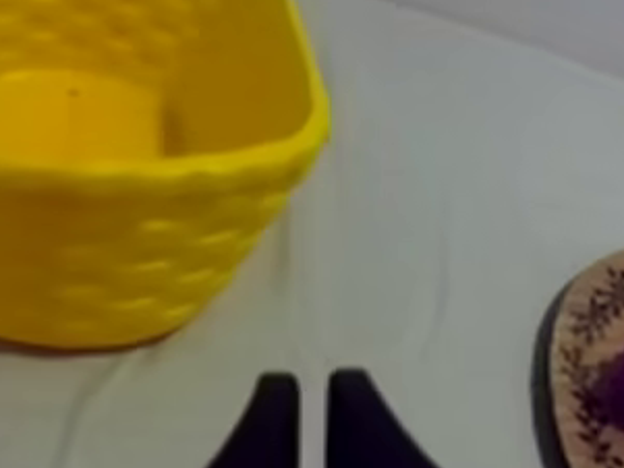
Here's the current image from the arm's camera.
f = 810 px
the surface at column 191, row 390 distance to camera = 0.350 meters
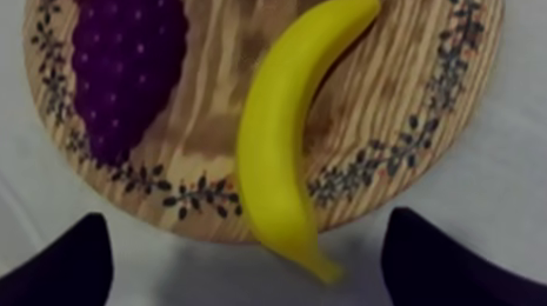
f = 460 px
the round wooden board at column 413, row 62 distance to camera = 0.256 meters
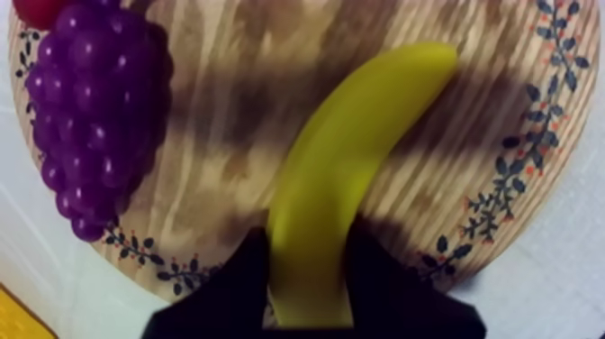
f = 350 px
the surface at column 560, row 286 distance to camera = 0.155 meters
